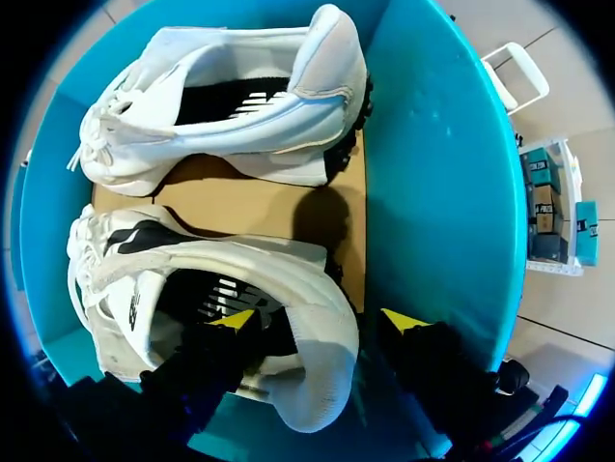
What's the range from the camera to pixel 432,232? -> Approximately 7.9 centimetres
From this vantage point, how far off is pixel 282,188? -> Approximately 16.5 centimetres
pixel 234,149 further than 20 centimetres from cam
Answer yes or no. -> No
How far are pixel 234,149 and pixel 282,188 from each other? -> Approximately 7.6 centimetres
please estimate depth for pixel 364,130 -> Approximately 16.7 centimetres
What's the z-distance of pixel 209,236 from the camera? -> Approximately 16.3 centimetres
